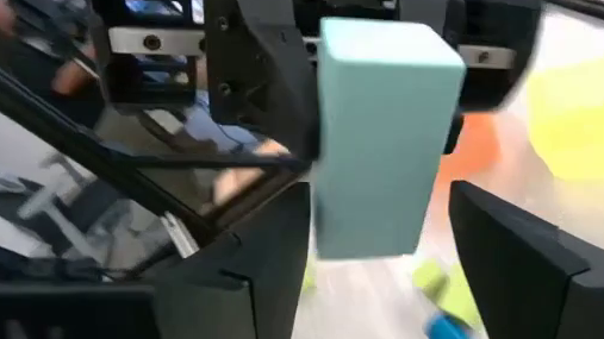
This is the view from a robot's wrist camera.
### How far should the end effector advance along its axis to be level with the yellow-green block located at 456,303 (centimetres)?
20.0 centimeters.

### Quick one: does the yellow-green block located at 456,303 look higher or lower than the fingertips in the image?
Lower.

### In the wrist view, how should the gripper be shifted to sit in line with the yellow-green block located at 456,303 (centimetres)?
Right 9.0 centimeters, down 22.9 centimeters.

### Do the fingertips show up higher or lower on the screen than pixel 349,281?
Higher.

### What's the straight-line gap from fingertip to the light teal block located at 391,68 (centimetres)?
4.1 centimeters.

